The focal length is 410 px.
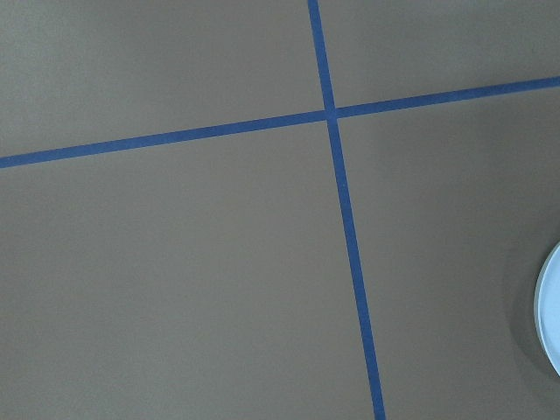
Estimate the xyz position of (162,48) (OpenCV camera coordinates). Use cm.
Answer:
(-11.3, -15.7, 39.0)

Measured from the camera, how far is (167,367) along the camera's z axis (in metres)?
0.376

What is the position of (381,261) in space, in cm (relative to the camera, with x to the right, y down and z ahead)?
(9.6, 4.7, 38.4)

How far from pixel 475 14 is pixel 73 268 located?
1.500ft

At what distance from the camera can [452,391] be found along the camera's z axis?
0.379 m

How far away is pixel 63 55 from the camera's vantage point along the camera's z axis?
38.8cm

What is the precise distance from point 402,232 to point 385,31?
0.195 m

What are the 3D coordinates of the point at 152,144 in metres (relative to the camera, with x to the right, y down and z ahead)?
(-0.121, -0.064, 0.386)

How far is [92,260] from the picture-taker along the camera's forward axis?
380mm

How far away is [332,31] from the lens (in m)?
0.394

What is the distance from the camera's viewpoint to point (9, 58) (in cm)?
38.7

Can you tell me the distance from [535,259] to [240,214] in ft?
0.933

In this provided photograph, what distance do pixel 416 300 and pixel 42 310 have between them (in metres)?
0.349

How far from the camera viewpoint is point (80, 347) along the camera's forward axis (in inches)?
14.79

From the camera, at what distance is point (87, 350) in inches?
14.79

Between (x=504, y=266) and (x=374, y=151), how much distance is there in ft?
0.538

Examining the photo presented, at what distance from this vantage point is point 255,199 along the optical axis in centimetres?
38.5

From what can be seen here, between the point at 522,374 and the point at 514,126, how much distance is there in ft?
0.776
